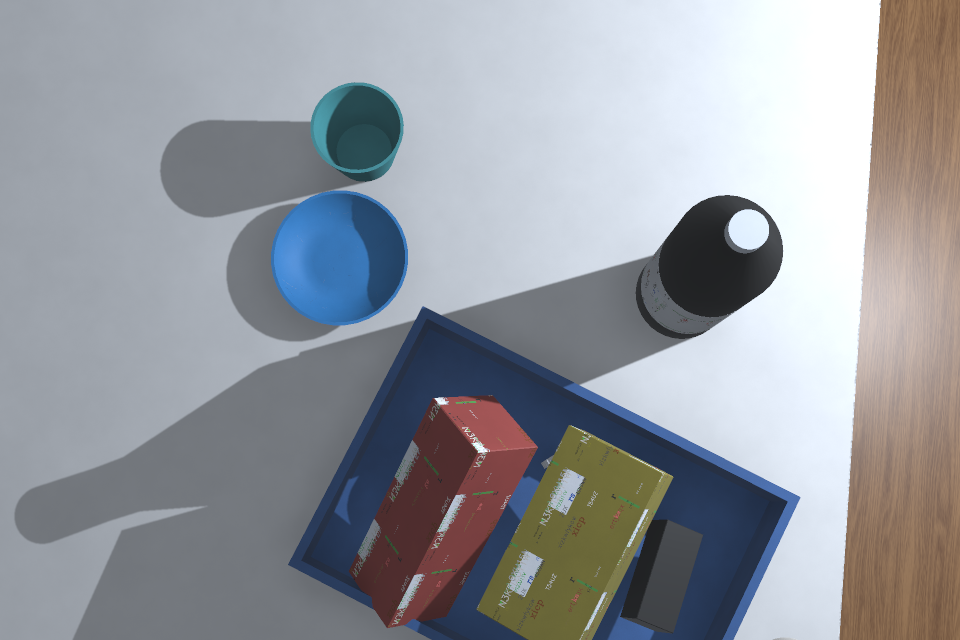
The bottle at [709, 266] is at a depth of 101 cm.
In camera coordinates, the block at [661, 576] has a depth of 116 cm.
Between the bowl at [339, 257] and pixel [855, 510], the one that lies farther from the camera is pixel [855, 510].
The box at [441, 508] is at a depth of 109 cm.
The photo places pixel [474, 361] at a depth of 126 cm.
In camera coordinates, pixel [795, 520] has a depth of 125 cm.
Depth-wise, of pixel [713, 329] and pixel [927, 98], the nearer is pixel [713, 329].
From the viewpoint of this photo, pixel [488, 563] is 123 cm away.
